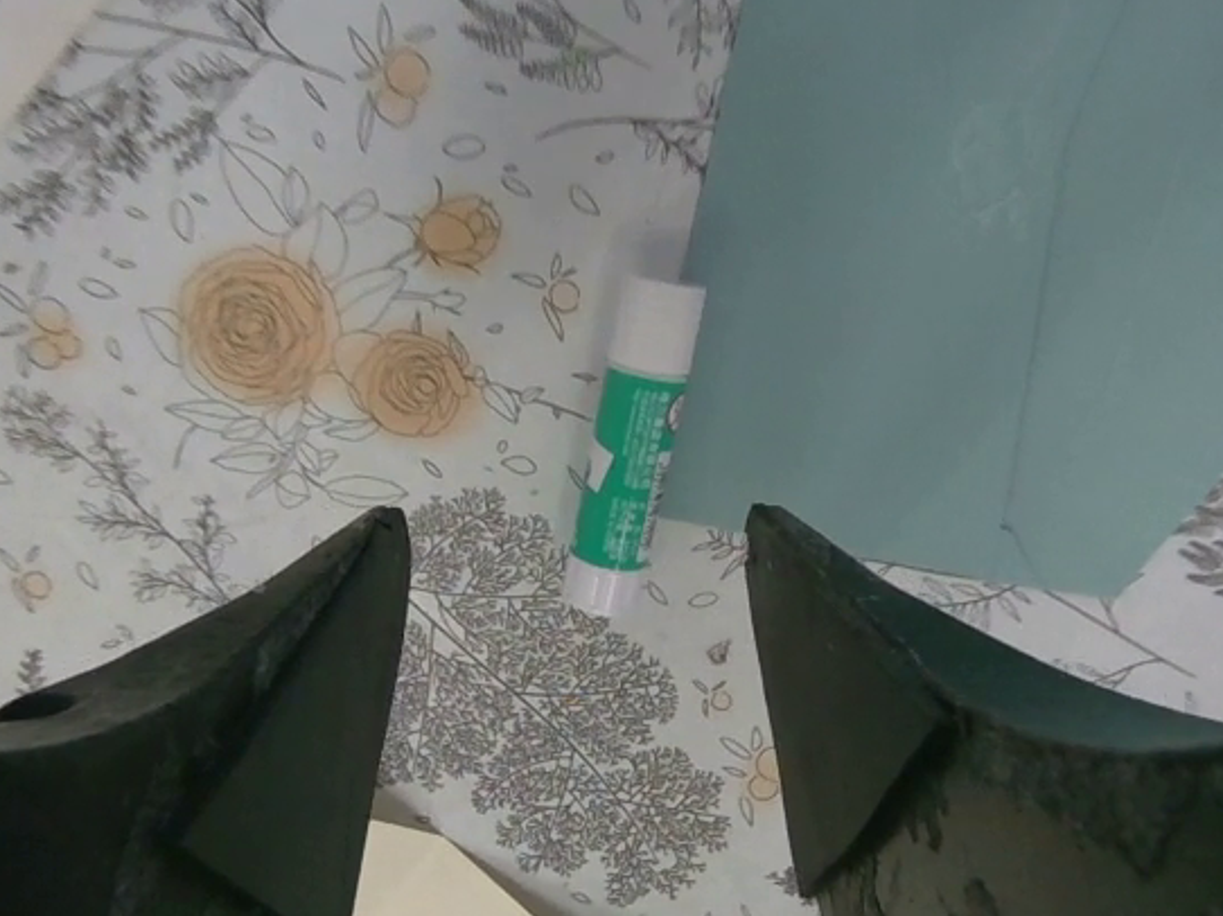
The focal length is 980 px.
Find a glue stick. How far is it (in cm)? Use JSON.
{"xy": [660, 307], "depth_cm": 22.3}
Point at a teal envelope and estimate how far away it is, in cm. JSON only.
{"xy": [1079, 181], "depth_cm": 23.2}
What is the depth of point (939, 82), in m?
0.227
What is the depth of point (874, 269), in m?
0.236
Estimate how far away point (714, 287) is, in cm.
23.8
